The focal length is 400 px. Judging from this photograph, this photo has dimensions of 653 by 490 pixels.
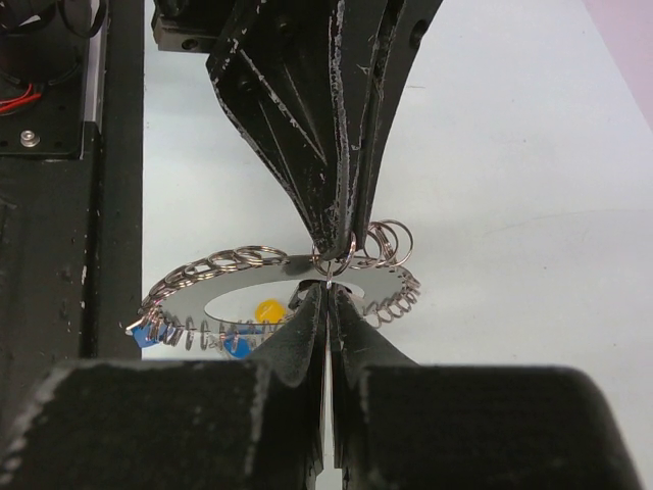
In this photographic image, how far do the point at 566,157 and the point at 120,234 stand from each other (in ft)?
1.779

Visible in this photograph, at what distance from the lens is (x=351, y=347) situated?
0.087 metres

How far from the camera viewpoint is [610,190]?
0.529 meters

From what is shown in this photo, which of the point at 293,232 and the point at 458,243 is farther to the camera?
the point at 458,243

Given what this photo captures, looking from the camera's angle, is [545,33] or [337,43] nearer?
[337,43]

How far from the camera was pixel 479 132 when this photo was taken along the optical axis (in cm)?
50.1

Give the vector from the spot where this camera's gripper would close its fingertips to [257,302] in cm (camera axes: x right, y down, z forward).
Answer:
(-6.2, 3.1, 19.6)

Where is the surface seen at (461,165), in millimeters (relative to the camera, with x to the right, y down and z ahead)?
(155, -97, 471)

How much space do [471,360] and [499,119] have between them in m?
0.321

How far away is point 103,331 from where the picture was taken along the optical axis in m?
0.313

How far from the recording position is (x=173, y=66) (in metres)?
0.419

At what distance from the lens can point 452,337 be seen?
1.265 ft

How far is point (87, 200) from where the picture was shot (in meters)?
0.339

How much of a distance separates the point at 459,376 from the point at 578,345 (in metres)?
0.473

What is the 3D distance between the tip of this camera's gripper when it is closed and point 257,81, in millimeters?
84

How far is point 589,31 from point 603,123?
216mm

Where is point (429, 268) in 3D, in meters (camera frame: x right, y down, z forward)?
(0.099, 0.022, 0.406)

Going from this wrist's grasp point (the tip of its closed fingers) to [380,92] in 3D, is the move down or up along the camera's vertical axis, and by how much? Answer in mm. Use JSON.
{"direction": "up", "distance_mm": 71}

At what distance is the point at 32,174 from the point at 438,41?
0.509m

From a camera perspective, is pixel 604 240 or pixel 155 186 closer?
pixel 155 186

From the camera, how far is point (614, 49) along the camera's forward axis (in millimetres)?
622

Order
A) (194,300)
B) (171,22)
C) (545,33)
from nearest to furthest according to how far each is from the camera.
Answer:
1. (171,22)
2. (194,300)
3. (545,33)

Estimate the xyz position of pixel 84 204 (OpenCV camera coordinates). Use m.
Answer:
(-0.211, -0.037, 0.337)

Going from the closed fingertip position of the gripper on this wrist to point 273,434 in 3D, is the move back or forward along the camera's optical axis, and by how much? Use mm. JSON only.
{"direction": "back", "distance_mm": 108}

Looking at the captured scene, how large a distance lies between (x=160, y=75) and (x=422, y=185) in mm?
302

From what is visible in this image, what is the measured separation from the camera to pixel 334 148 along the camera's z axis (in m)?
0.143

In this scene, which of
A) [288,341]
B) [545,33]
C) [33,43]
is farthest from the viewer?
[545,33]
